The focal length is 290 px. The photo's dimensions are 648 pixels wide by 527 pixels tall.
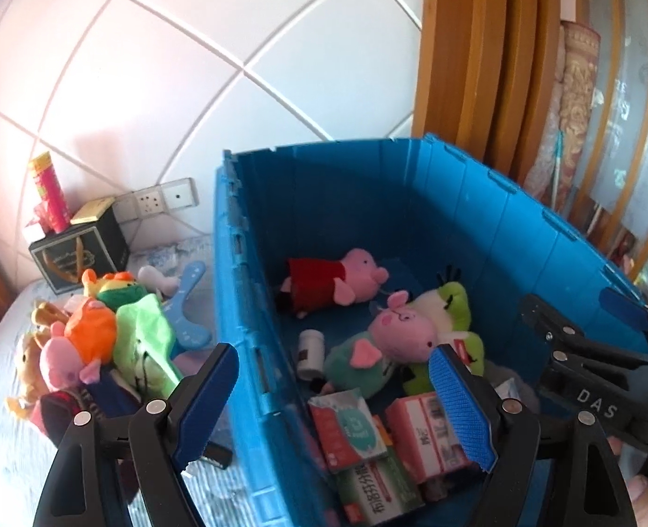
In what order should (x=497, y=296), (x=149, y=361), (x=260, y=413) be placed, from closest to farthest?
(x=260, y=413)
(x=149, y=361)
(x=497, y=296)

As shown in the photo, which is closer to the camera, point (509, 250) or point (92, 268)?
point (509, 250)

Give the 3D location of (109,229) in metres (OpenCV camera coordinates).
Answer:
(-0.560, -0.090, 0.593)

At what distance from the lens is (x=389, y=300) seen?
1.333ft

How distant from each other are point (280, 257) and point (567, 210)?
1261 millimetres

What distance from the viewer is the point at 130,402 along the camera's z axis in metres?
0.316

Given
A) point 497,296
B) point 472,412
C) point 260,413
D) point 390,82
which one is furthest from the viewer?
point 390,82

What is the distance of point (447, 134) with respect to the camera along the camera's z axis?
2.186 feet

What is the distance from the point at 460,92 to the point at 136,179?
2.848ft

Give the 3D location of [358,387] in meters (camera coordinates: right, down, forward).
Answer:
(0.045, 0.168, 0.362)

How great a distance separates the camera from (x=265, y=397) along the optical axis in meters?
0.132

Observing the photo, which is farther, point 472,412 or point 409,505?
point 409,505

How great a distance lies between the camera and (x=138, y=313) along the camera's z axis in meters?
0.372

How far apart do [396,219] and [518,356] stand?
14.93 inches

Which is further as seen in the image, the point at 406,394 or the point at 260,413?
the point at 406,394

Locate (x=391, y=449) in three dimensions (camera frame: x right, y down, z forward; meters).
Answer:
(0.080, 0.225, 0.289)

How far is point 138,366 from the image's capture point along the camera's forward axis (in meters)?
0.363

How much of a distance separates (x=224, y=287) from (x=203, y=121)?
1.851 ft

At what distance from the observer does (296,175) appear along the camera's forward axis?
1.600 ft

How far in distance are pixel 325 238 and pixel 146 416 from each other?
52.7cm

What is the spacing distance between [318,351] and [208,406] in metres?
0.375

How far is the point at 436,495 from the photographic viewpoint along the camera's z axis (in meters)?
0.273

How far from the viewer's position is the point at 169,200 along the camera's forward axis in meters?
0.676
